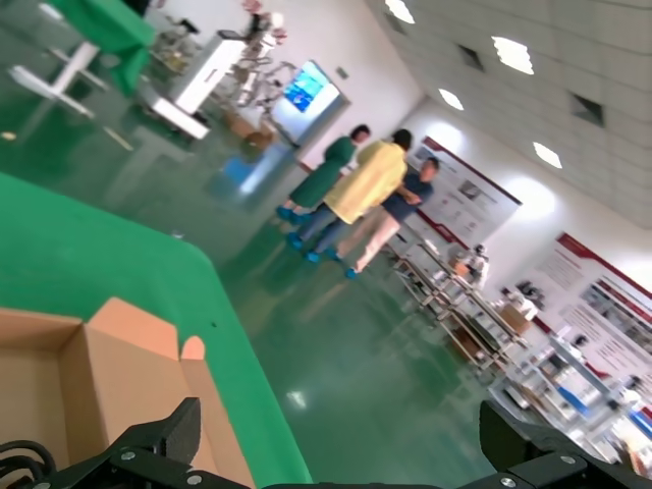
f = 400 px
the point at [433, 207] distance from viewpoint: 5.90m
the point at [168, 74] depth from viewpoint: 4.69m
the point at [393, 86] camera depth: 6.18m
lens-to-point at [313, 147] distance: 6.20m
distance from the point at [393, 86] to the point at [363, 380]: 5.02m
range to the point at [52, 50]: 3.18m
